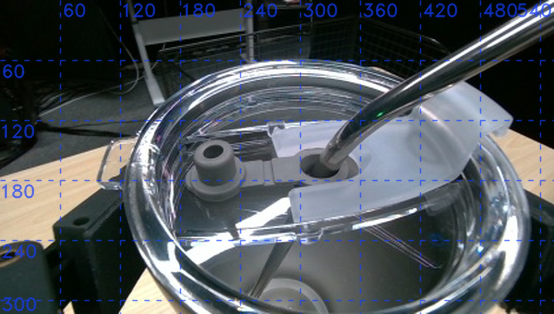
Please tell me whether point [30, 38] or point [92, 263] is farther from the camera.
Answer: point [30, 38]
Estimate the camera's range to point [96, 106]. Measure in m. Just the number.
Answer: 1.72
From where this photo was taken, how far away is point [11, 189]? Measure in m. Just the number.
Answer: 0.38
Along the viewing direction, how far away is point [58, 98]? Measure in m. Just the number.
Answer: 1.77
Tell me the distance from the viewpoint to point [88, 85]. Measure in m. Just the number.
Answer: 1.88
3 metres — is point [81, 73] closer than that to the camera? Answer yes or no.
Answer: yes
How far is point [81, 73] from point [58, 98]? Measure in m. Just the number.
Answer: 0.27
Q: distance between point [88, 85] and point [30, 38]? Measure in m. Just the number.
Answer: 0.38
